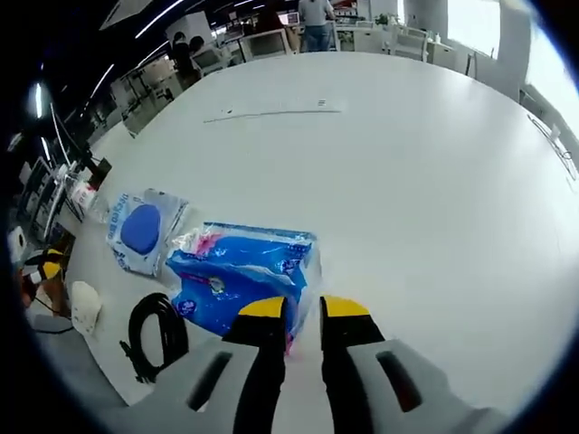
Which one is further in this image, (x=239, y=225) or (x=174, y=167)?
(x=174, y=167)

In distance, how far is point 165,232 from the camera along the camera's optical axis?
19.3 centimetres

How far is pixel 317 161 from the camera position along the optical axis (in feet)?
0.73

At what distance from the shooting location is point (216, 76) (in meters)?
0.66

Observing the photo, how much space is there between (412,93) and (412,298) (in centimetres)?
41.0

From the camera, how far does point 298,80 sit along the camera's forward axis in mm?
400

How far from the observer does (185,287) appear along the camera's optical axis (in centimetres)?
15.3

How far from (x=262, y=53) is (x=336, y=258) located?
2202 mm

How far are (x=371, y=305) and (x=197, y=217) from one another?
20.7cm

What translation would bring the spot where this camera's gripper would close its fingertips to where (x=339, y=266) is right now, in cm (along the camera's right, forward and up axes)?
(2.4, 2.6, 1.0)

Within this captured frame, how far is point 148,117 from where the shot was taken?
2976 mm

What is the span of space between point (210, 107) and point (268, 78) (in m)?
0.19

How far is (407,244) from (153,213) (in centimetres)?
31.1

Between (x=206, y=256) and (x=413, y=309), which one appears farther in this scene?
(x=206, y=256)

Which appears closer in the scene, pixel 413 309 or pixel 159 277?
pixel 413 309

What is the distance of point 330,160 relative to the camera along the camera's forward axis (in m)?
0.22

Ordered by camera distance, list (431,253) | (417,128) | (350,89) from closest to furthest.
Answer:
(431,253) → (417,128) → (350,89)

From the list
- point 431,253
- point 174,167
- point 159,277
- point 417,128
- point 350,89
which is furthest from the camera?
point 350,89

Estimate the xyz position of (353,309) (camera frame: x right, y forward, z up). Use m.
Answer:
(0.029, 0.085, -0.050)

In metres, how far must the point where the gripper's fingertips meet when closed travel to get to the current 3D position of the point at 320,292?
0.02

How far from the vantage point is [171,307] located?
148 mm

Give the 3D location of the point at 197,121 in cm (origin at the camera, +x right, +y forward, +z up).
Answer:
(-23.6, 37.3, 21.5)

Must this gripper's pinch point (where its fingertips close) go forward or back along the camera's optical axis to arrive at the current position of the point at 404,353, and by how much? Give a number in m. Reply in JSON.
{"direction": "back", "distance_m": 0.084}

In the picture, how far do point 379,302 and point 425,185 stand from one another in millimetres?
138

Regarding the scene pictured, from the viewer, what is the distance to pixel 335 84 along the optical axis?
353 mm

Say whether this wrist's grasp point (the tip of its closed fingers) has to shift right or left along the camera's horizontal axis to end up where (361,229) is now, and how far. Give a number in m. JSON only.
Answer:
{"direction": "right", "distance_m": 0.047}

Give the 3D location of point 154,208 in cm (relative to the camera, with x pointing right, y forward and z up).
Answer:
(-20.6, 22.0, 0.5)
